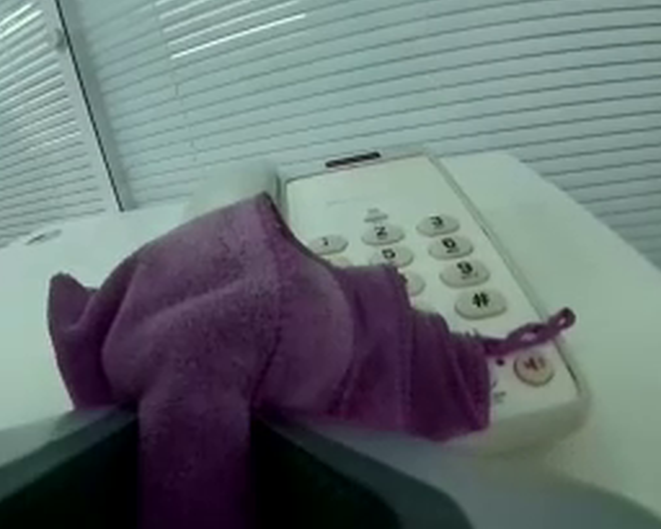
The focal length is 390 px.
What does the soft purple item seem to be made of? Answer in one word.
Fabric
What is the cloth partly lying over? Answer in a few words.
A white telephone with a keypad
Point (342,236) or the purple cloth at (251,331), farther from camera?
point (342,236)
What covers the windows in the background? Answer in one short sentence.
The windows are covered by closed horizontal blinds.
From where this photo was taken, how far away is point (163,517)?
roughly 3.6 inches
